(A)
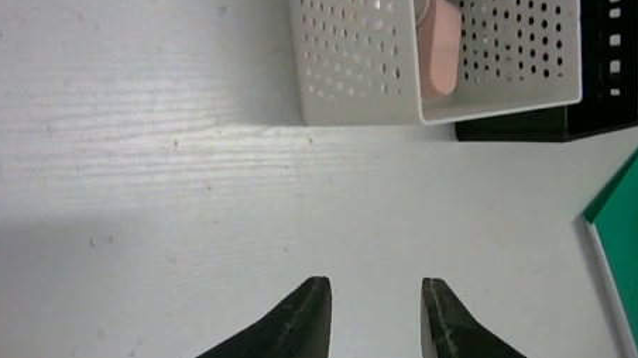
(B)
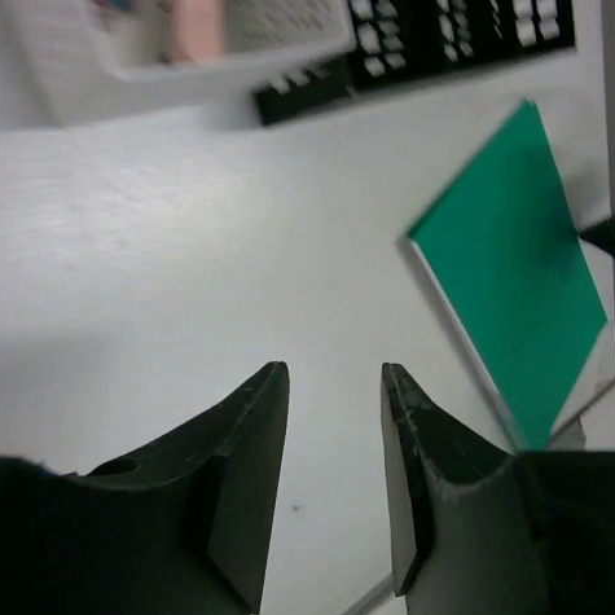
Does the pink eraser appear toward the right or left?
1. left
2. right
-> 1
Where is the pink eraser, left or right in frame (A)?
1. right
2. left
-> 1
